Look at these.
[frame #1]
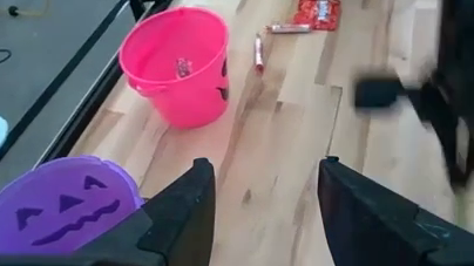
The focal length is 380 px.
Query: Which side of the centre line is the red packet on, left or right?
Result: right
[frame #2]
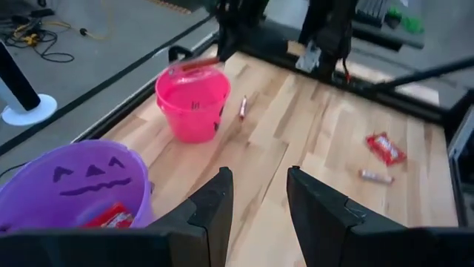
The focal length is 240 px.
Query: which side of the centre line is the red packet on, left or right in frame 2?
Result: right
